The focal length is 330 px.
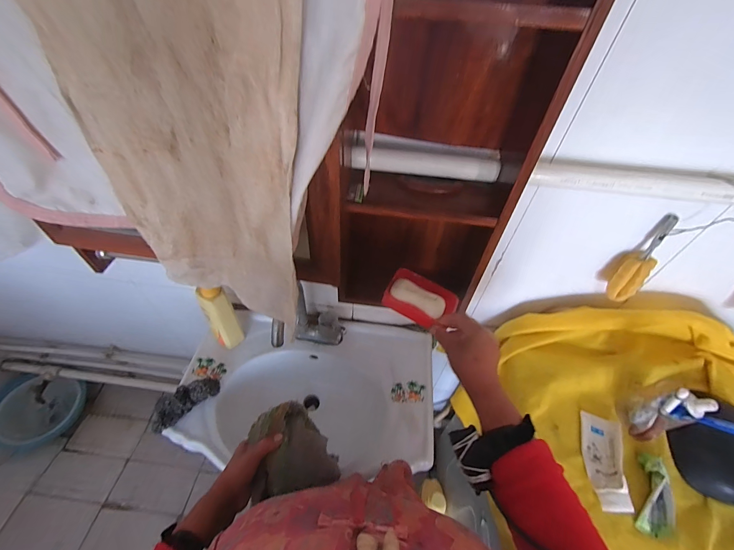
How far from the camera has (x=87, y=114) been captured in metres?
0.34

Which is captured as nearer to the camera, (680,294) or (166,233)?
(166,233)

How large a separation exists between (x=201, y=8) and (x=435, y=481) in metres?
1.29

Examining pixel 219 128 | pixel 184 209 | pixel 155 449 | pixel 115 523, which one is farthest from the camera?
pixel 155 449

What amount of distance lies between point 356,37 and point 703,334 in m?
0.84

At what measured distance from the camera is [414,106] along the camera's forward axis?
0.45 metres

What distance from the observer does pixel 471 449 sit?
16.11 inches

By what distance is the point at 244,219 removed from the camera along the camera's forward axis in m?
0.39

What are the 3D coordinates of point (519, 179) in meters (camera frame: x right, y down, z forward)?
(0.188, -0.117, 0.402)

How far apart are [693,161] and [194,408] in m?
1.06

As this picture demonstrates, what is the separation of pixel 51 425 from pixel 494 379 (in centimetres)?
203.9

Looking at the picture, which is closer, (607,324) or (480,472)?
(480,472)

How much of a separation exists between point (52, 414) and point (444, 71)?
2149mm

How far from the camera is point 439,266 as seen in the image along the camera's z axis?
682mm

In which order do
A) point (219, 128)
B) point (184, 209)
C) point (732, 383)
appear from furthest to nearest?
point (732, 383) > point (184, 209) > point (219, 128)

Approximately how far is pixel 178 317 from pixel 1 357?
742 mm

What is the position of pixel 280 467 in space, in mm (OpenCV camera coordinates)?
(-129, 286, 487)

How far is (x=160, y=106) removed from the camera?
331 mm

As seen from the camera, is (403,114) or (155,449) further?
(155,449)

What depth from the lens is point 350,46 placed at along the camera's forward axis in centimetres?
25.2

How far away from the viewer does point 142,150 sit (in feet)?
1.20

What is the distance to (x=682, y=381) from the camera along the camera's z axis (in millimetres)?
651

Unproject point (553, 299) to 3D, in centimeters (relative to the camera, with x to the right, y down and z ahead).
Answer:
(41.7, 5.6, 73.1)
